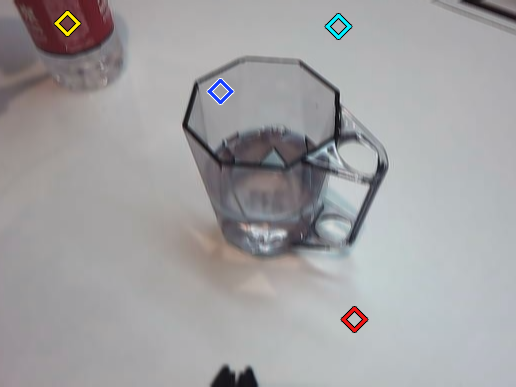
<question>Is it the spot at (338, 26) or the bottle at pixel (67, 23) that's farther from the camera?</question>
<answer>The spot at (338, 26)</answer>
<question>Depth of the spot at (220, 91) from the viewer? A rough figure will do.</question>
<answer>10 inches</answer>
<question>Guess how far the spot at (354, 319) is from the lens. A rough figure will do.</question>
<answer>10 inches</answer>
